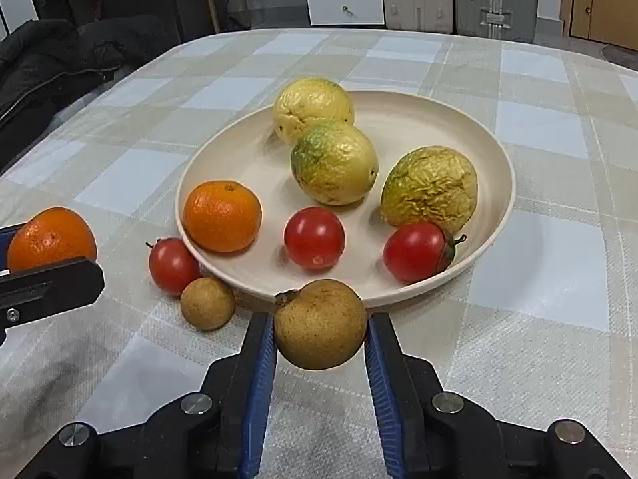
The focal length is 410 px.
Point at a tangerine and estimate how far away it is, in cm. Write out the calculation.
Location: (223, 214)
Endpoints: (220, 254), (222, 180)
Span in pixels = √((222 - 220)² + (254 - 180)²) = 74 px
True span ≈ 3.9 cm
Depth = focal length × true span / span in pixels = 410 × 3.9 / 74 = 21.6 cm
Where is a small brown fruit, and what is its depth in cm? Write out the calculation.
Location: (207, 302)
Endpoints: (188, 285), (226, 323)
Span in pixels = √((226 - 188)² + (323 - 285)²) = 54 px
True span ≈ 2.5 cm
Depth = focal length × true span / span in pixels = 410 × 2.5 / 54 = 19.0 cm
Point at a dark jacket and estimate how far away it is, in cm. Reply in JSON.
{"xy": [20, 92], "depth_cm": 58.6}
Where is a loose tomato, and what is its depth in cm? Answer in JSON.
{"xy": [173, 265], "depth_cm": 19.4}
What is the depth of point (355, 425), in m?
0.15
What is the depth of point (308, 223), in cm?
19.3
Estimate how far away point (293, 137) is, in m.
0.26
